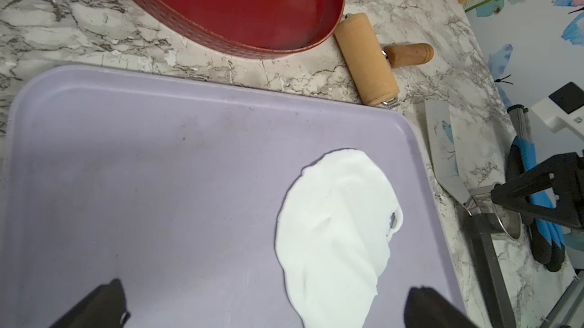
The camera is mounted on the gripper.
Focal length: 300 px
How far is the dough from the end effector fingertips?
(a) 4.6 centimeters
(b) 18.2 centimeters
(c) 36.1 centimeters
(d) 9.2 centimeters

(b) 18.2 centimeters

